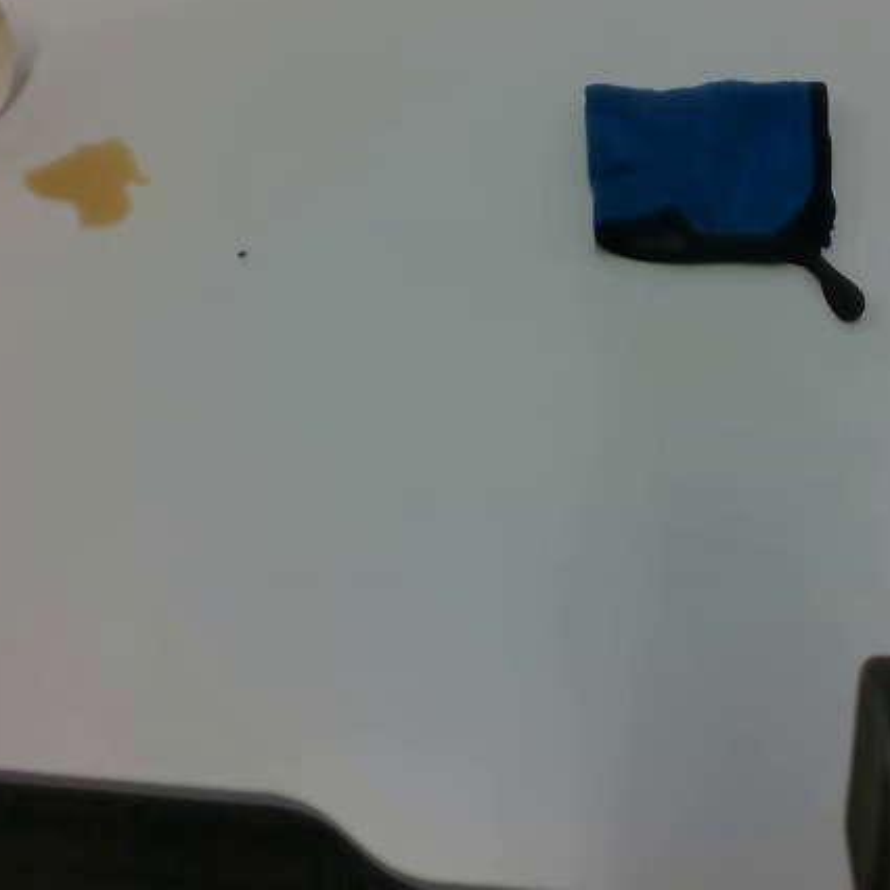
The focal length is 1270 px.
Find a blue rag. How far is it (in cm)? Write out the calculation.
Position in the image: (710, 172)
Endpoints: (594, 204), (831, 200)
Size in the image = √((831 − 594)² + (204 − 200)²) = 237 px
Physical size ≈ 10.9 cm
Distance = focal length × physical size ÷ size in the image = 1270 × 10.9 ÷ 237 = 58.4 cm
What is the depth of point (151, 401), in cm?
55.0
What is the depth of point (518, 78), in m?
0.647
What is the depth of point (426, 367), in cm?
55.9
